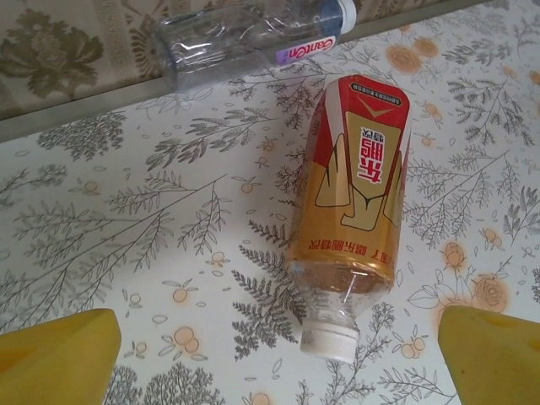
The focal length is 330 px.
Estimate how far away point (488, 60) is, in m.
0.38
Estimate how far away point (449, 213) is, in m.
0.28
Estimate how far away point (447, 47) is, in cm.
37.0
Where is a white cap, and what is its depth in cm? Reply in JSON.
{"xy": [326, 341], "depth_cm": 17.0}
